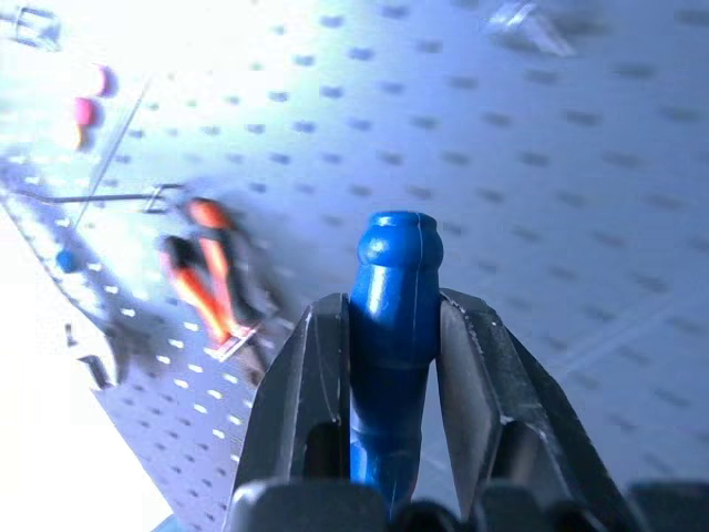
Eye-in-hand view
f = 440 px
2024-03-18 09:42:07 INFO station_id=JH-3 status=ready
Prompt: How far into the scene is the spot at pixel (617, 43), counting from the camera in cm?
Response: 18.3 centimeters

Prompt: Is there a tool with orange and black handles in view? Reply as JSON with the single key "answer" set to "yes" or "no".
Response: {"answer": "yes"}

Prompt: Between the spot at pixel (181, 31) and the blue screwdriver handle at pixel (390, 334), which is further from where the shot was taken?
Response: the spot at pixel (181, 31)

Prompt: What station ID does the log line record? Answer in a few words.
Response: Station ID JH-3

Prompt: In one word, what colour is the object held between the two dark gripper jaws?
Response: Blue

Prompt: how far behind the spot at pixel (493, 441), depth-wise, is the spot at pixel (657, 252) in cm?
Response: 13.4 centimeters

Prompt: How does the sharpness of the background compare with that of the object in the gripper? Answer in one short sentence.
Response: The background is blurry, while the gripped object is sharper.

